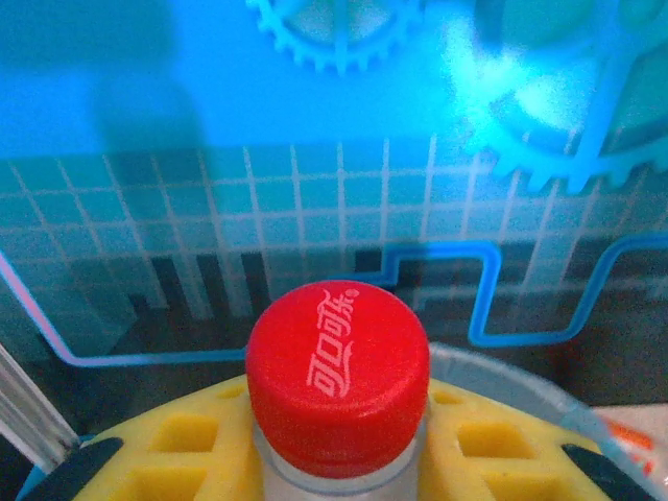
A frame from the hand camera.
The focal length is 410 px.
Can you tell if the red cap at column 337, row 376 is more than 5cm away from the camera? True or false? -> True.
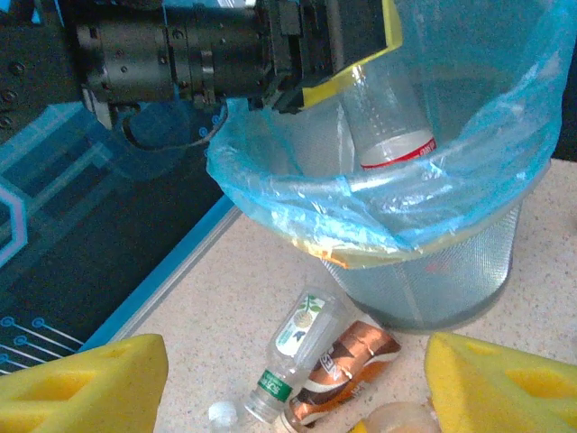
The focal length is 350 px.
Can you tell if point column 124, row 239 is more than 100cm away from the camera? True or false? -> False.
